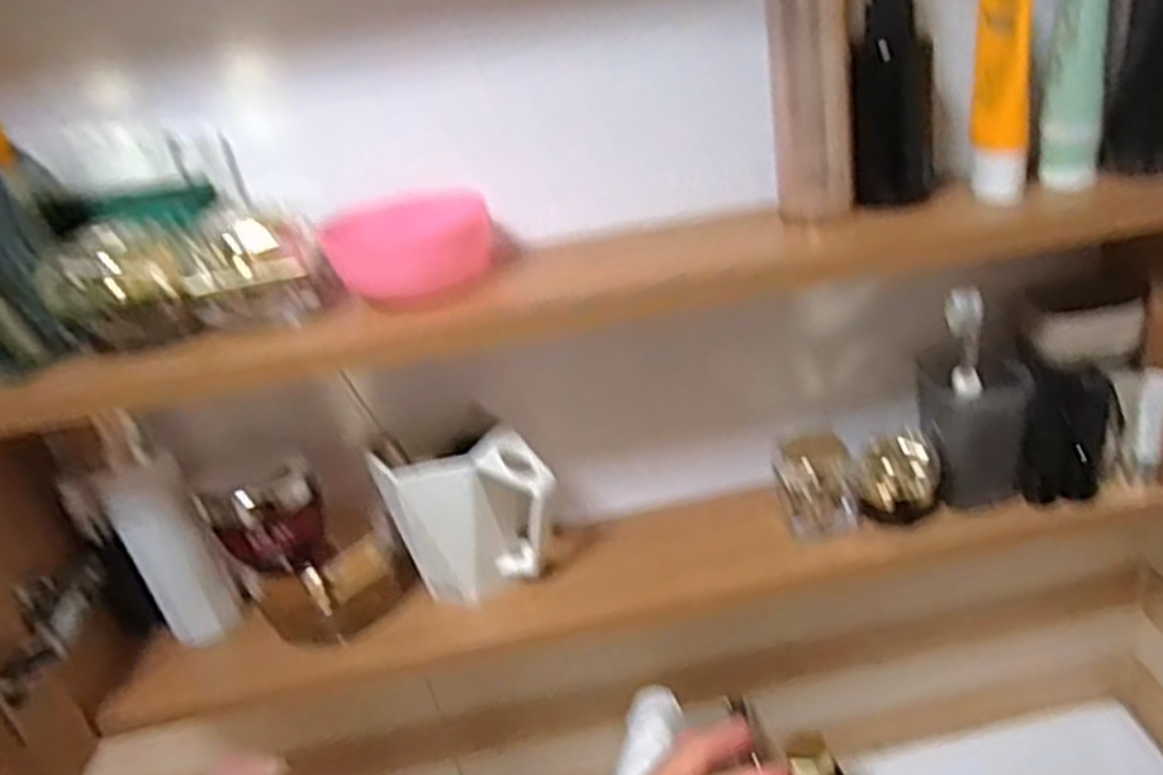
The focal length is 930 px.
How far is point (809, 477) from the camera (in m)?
0.577
